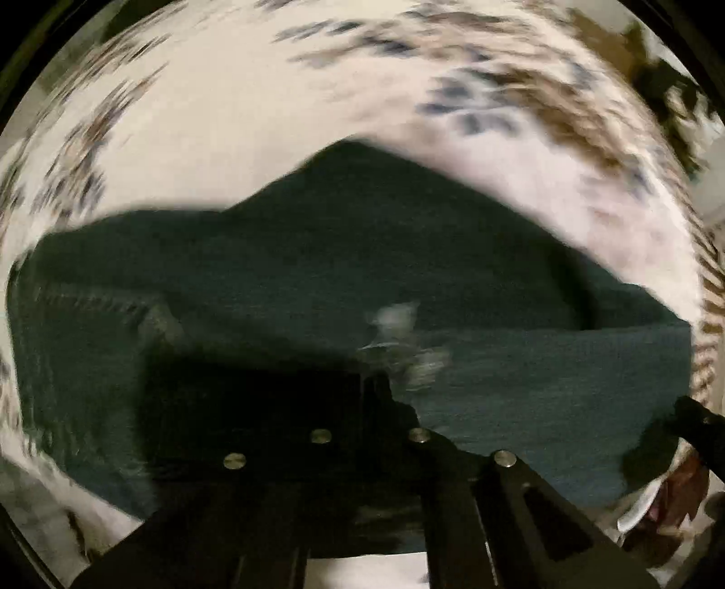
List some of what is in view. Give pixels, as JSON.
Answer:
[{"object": "dark pants", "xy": [408, 253]}]

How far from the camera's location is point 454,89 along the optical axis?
0.441ft

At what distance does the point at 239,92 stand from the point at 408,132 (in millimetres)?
108

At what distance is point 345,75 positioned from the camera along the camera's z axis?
0.417ft

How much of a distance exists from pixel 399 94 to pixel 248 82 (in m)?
0.096

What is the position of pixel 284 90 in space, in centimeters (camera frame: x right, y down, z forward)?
(-4.8, -12.7, 12.2)

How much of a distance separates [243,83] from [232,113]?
0.030 m

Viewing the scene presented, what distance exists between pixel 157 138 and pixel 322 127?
0.348 ft

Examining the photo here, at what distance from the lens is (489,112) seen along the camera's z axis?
5.34 inches

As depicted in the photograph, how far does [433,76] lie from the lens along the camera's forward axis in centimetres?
13.4

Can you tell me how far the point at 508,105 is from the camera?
13.8cm

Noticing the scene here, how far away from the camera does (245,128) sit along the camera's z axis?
11.9cm

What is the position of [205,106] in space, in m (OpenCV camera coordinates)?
(-0.098, -0.123, 0.115)

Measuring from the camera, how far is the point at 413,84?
0.431 feet

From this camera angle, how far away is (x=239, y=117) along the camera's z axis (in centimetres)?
11.8
